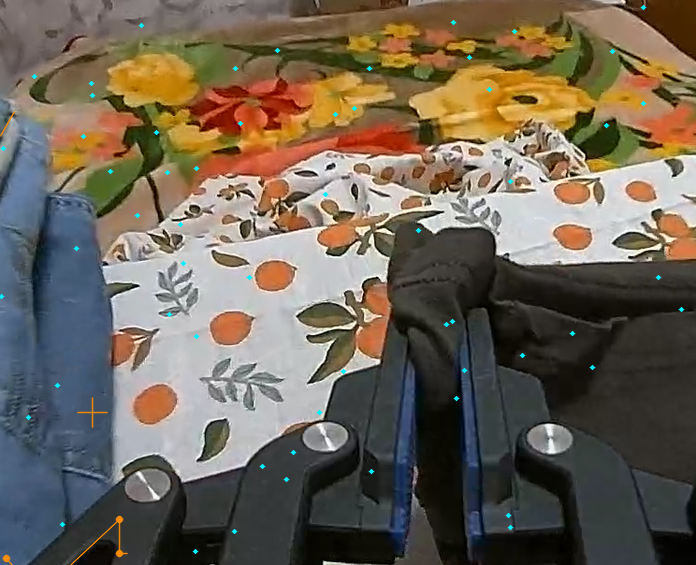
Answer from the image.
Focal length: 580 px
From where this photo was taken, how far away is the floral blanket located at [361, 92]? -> 38.8 inches
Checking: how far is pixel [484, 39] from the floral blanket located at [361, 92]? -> 13.0 inches
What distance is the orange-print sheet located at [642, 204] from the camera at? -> 11.6 inches
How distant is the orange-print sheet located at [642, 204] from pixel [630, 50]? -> 38.0 inches
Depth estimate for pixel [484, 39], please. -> 43.5 inches
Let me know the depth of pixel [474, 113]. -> 35.5 inches
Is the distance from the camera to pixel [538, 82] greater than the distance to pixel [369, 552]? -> Yes
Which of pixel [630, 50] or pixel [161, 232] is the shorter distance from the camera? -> Pixel [161, 232]
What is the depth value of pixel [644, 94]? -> 35.8 inches
